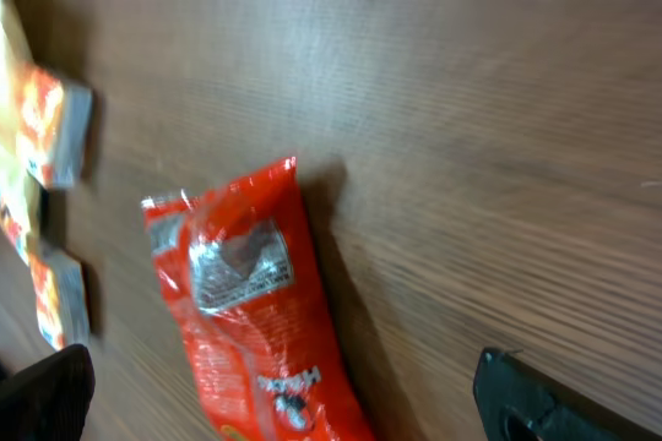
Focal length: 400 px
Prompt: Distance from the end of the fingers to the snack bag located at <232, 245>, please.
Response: 72 millimeters

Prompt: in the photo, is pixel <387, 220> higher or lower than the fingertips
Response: higher

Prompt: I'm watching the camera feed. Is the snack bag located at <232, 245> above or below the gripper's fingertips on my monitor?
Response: above

